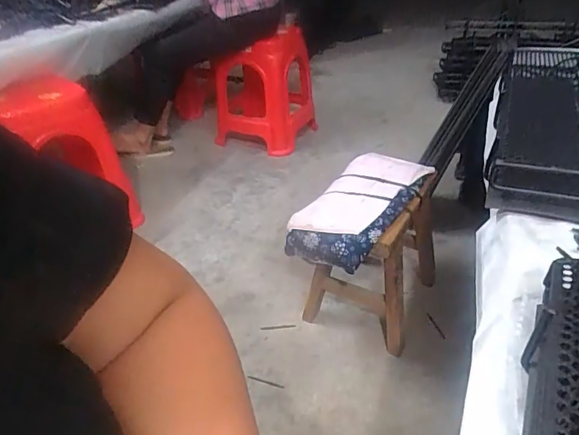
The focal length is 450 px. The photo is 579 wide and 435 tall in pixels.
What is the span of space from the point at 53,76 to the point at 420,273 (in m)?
1.144

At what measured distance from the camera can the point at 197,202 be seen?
1512mm

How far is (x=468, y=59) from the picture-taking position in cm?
203.6

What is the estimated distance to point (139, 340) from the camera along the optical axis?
27.6 cm

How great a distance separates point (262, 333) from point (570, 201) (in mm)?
755

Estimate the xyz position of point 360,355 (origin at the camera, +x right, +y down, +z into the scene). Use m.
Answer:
(0.168, 0.327, 1.064)

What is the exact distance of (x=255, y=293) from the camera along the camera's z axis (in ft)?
3.926

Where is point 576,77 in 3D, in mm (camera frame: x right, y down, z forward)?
(609, -297, 951)

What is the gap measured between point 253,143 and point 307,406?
1068 mm

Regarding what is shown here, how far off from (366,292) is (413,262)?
298mm

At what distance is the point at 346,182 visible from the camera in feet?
3.313

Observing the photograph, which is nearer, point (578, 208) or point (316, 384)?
point (578, 208)

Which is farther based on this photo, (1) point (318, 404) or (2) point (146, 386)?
(1) point (318, 404)

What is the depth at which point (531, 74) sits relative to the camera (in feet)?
3.115

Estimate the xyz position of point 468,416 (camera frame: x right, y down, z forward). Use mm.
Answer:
(168, 186, 420)

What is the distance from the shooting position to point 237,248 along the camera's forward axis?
134.0 centimetres

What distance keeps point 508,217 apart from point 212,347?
1.619 feet

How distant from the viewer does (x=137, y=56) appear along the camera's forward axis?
2.030 meters

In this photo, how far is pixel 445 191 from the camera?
159.1cm

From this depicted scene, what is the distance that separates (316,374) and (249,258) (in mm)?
404

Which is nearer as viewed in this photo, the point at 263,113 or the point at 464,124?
the point at 464,124

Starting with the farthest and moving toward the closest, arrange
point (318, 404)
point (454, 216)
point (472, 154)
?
point (454, 216), point (472, 154), point (318, 404)

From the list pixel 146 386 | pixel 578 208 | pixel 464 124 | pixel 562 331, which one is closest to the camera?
pixel 146 386
